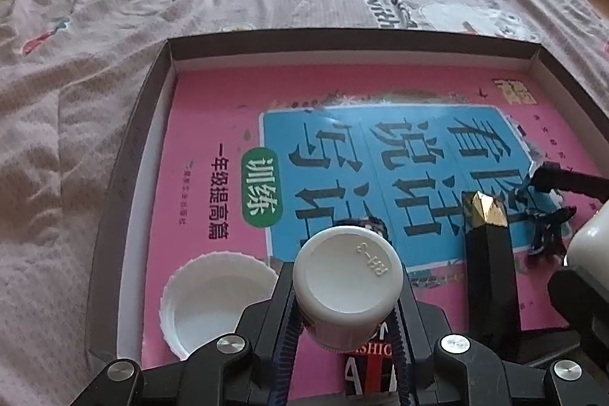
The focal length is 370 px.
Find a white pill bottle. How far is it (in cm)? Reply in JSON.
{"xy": [345, 283], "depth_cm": 8.6}
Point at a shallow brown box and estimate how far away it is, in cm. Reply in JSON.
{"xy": [161, 103], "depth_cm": 20.5}
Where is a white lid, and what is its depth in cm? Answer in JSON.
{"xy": [215, 304], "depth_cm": 12.9}
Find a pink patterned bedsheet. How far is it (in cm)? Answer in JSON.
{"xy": [113, 18], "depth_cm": 27.9}
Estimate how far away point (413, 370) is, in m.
0.07
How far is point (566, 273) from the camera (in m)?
0.10
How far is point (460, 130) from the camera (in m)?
0.23
